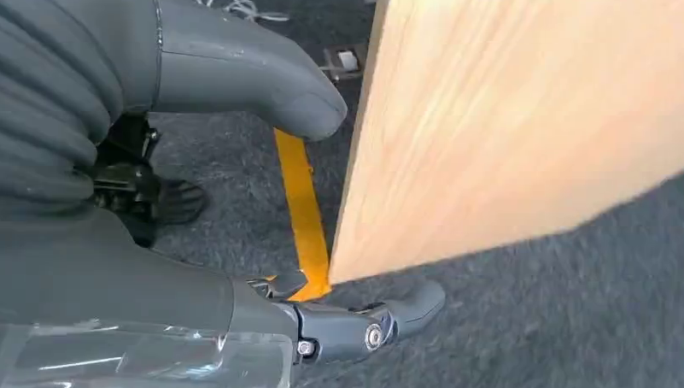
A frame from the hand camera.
Measured from the camera, the surface at column 678, row 14 is 24.4 cm away.
Measured from the camera, the closer of the surface at column 679, row 294 and the surface at column 461, row 170 is the surface at column 461, row 170.
Relative to the camera, the surface at column 298, row 170 sits at a depth of 83.4 cm.
The depth of the surface at column 331, row 291 is 73.9 cm.
By my estimate, the surface at column 242, row 10 is 100.7 cm from the camera.
Along the camera's viewing axis, the surface at column 671, row 329 is 74.4 cm out.
